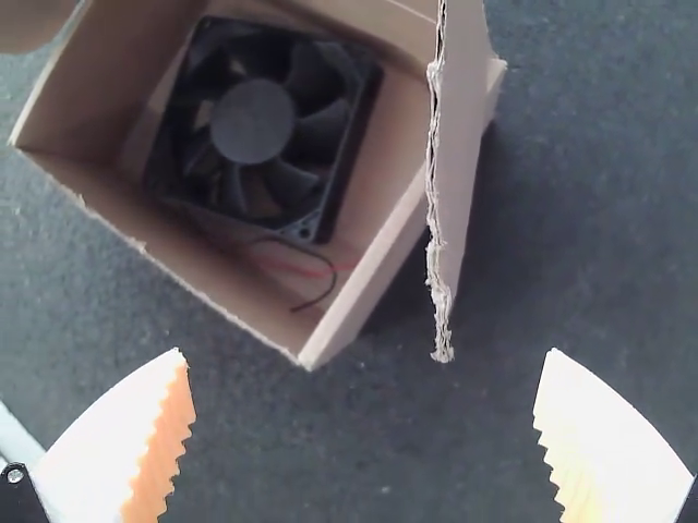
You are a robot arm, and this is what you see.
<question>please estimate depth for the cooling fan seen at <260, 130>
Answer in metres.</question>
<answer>0.266</answer>
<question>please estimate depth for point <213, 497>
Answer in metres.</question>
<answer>0.305</answer>
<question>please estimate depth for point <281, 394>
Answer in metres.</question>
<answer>0.297</answer>
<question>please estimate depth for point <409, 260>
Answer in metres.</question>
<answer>0.284</answer>
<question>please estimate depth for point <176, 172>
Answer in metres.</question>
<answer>0.279</answer>
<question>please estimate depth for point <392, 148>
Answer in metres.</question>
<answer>0.282</answer>
